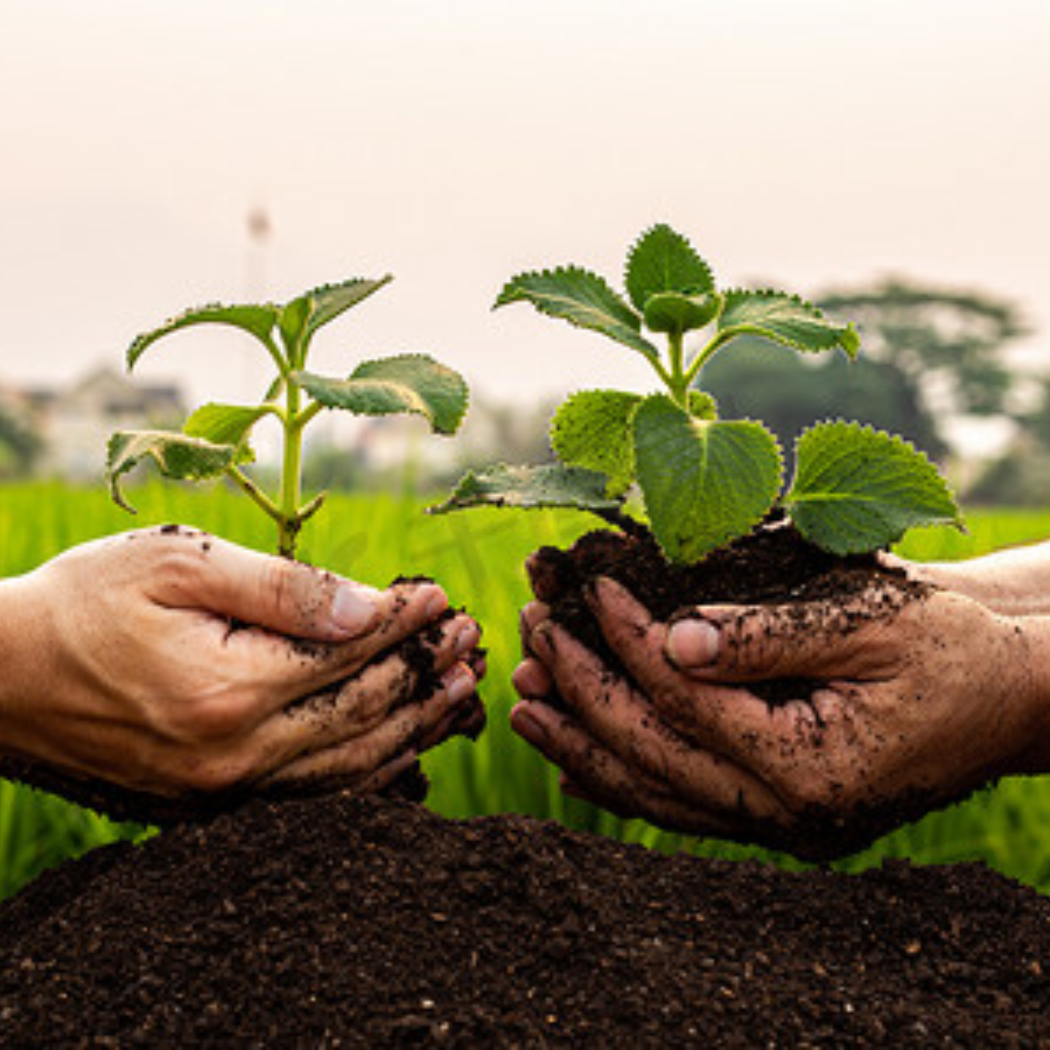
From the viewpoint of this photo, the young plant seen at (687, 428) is 70.8 cm away.
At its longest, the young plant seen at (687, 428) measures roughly 17.0 cm.
